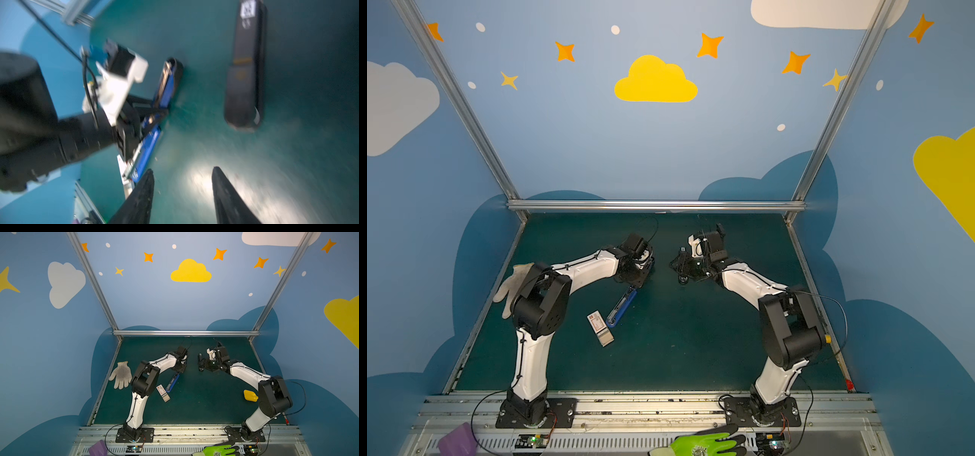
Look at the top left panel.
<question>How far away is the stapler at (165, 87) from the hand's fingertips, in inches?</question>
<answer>6.1 inches</answer>
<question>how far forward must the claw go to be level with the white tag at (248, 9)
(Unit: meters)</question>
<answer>0.107 meters</answer>
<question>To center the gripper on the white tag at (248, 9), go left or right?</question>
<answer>right</answer>
